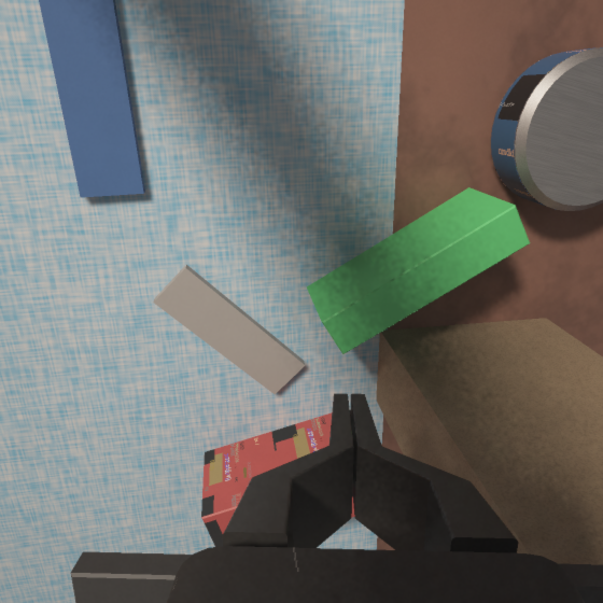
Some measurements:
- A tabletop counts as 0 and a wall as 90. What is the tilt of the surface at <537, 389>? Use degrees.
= 90
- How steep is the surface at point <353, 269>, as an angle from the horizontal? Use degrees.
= 90
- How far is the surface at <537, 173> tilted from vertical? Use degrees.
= 89
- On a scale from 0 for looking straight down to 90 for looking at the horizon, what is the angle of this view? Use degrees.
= 24
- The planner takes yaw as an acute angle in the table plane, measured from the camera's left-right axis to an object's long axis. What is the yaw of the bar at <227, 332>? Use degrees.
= 45
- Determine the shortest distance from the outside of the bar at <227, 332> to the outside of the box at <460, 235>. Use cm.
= 3
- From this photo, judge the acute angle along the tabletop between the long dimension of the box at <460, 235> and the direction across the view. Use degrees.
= 31
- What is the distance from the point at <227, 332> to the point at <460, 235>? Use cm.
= 15
